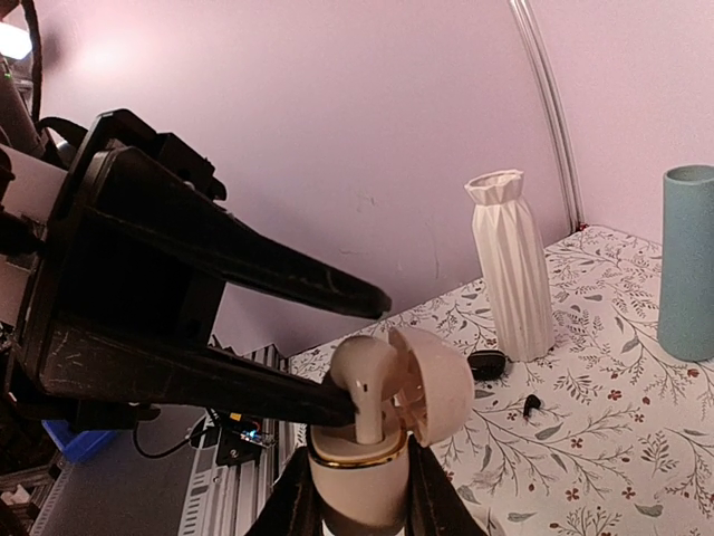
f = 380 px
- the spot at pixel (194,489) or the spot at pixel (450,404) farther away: spot at pixel (194,489)
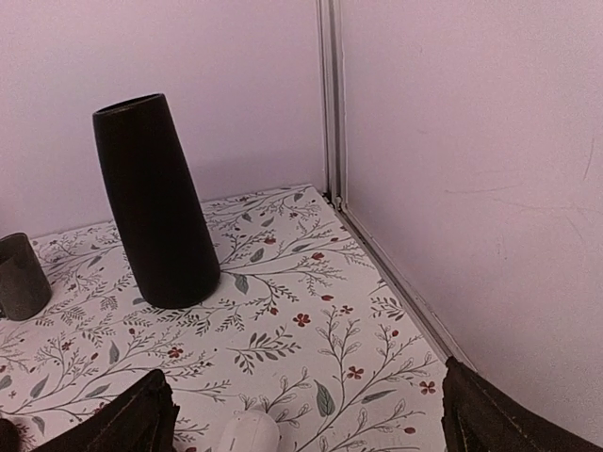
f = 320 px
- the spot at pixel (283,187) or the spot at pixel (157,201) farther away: spot at pixel (283,187)
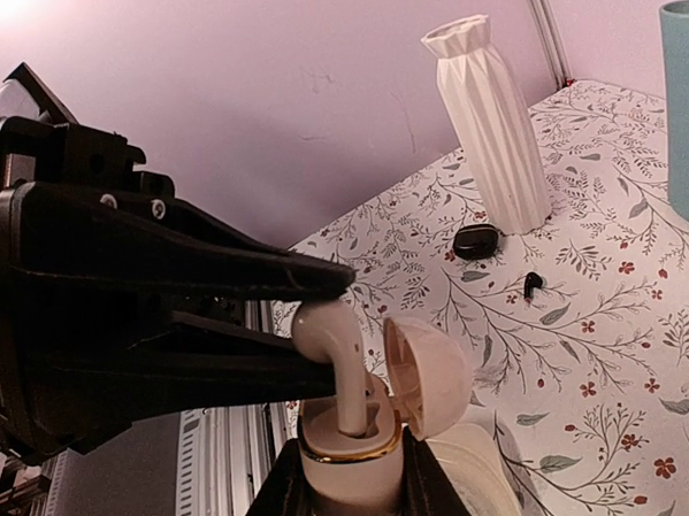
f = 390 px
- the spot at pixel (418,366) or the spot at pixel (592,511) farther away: spot at pixel (592,511)
